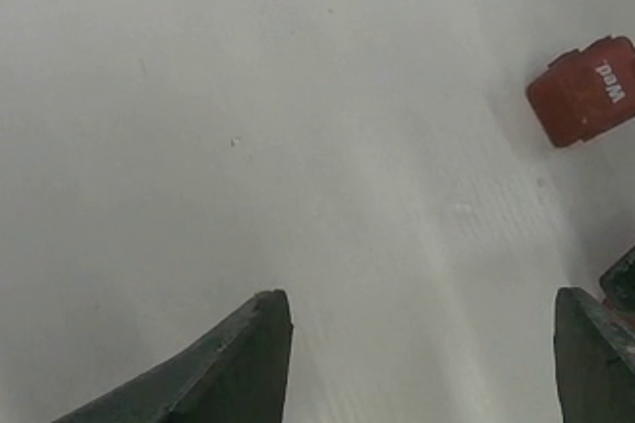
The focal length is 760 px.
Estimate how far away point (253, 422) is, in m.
0.116
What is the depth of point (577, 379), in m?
0.125
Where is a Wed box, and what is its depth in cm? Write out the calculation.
Pixel: (589, 94)
Edge pixels: (571, 50), (610, 128)
Size in the image = sqrt((610 - 571)^2 + (128 - 50)^2) = 87 px
Real size ≈ 3.0 cm
Depth = focal length * real size / size in the image = 760 * 3.0 / 87 = 26.2 cm
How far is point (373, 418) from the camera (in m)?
0.212
